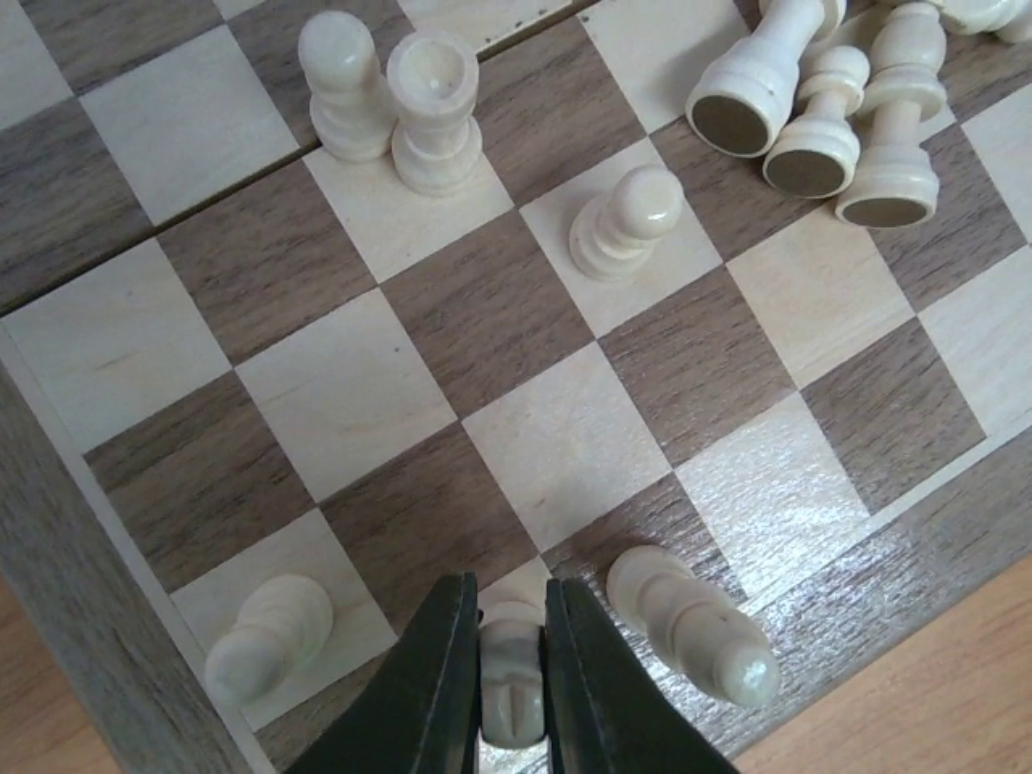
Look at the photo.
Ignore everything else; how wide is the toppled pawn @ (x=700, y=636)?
about 1.4 cm
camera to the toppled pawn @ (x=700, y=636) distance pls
about 8.6 cm
